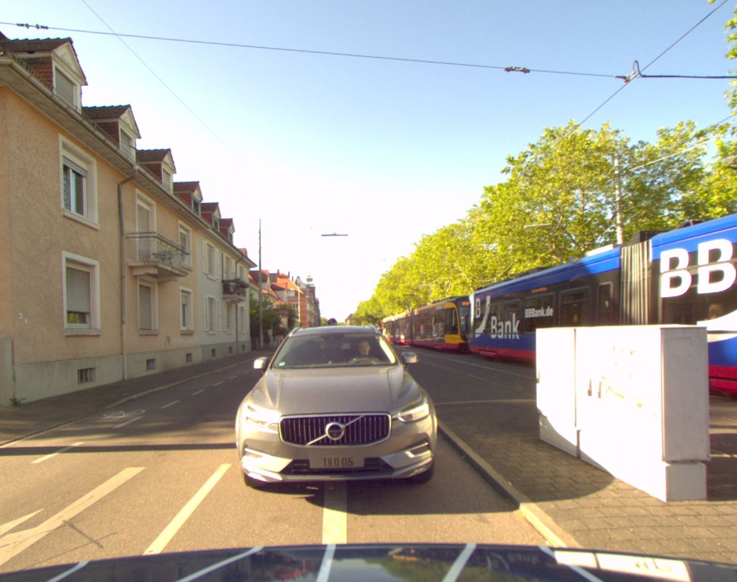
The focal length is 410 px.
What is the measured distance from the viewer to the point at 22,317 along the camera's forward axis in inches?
350

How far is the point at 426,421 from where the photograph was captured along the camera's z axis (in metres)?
3.75

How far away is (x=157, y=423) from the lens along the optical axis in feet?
25.0

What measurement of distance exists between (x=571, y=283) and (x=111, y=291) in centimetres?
1401

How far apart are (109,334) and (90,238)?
2990 millimetres

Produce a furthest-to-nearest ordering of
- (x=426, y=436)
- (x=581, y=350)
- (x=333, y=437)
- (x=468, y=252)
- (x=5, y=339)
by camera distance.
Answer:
(x=468, y=252), (x=5, y=339), (x=581, y=350), (x=426, y=436), (x=333, y=437)

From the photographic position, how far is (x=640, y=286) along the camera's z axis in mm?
9565

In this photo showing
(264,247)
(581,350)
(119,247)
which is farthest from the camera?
(264,247)

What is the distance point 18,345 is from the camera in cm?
866

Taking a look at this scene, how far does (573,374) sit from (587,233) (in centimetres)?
3000

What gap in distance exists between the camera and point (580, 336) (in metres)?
11.5

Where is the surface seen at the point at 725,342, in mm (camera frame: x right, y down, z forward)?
(6041, 942, 7609)

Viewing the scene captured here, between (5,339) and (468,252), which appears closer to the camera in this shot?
(5,339)

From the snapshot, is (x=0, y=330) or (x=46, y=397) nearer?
(x=0, y=330)

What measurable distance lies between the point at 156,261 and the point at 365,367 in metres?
13.9

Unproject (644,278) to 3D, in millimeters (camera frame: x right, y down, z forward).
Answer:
(5808, -207, 9503)

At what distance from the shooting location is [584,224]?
30.5 metres

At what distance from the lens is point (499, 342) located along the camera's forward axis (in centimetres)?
1710

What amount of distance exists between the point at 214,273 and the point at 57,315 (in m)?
14.6

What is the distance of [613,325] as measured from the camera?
34.0 ft

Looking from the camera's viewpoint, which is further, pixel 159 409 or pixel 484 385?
pixel 484 385

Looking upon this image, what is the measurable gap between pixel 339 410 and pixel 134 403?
8.72 metres

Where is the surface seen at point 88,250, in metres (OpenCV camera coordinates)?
(-8.32, -1.18, 11.67)
